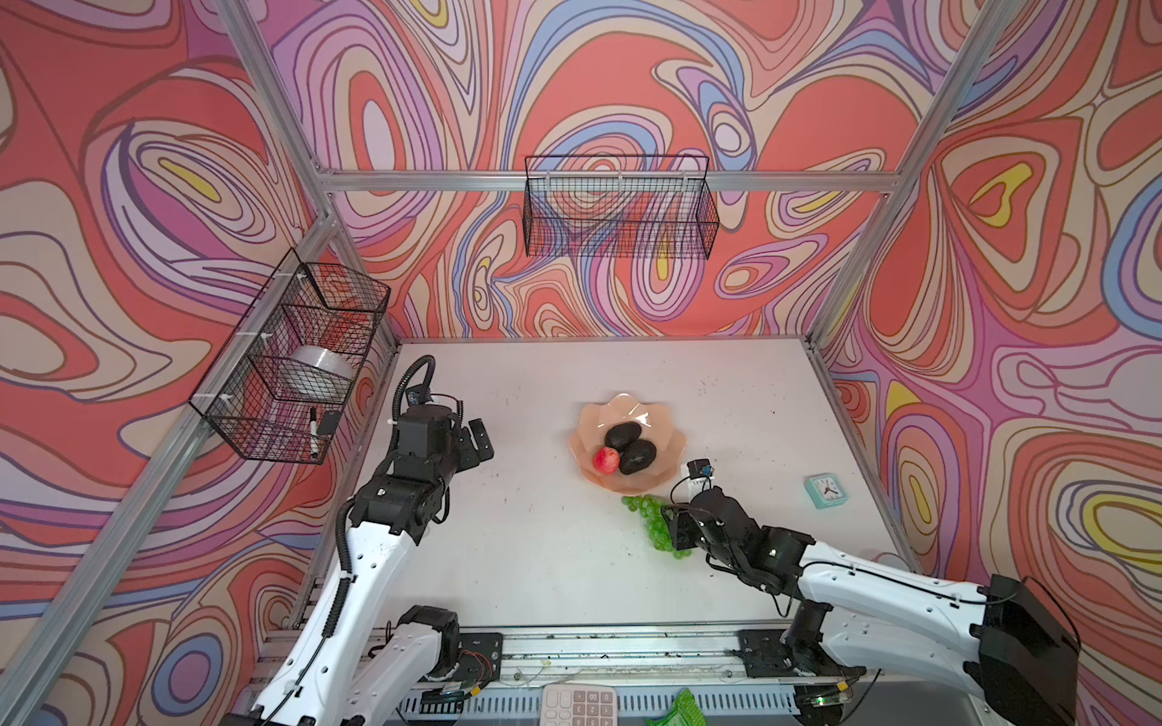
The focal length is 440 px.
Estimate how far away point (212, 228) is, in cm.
66.9
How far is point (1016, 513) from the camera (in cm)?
69.0
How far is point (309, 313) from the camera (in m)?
0.77
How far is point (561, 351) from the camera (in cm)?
125.5
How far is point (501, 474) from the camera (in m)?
0.97
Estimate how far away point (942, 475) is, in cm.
83.2
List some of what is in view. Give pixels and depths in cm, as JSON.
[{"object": "silver tape roll", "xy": [326, 357], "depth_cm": 75.2}]
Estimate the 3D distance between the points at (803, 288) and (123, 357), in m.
1.32
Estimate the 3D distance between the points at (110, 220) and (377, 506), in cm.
46.7
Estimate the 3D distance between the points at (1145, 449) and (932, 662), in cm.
36.6
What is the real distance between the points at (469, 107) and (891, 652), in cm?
108.4
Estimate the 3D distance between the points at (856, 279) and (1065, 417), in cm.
57.4
